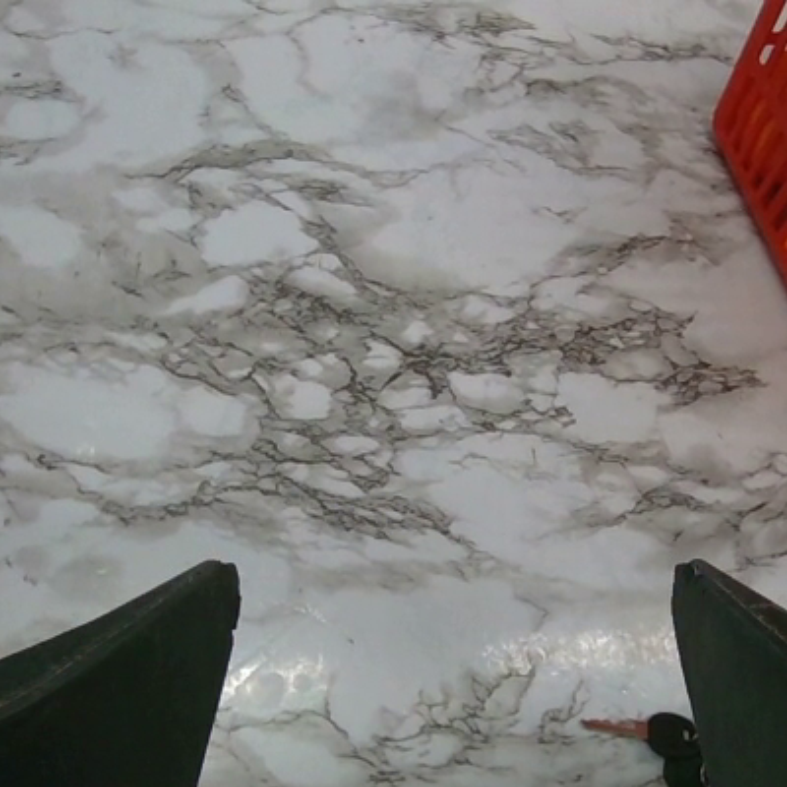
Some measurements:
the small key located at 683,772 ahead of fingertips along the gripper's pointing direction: 42 mm.
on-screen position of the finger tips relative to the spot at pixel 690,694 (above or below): Above.
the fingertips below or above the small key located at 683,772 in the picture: Above.
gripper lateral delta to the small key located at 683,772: Right by 97 mm.
